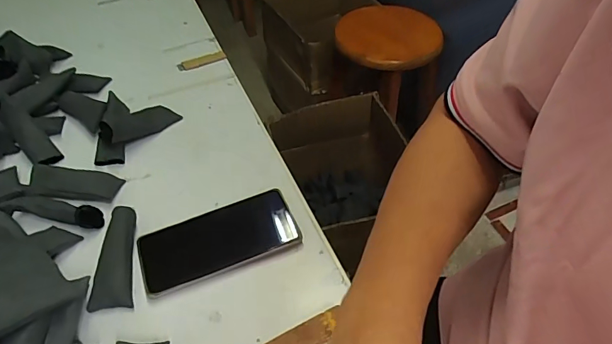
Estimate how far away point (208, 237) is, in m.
0.439
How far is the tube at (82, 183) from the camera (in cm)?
49.5
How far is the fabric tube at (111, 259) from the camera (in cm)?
42.7
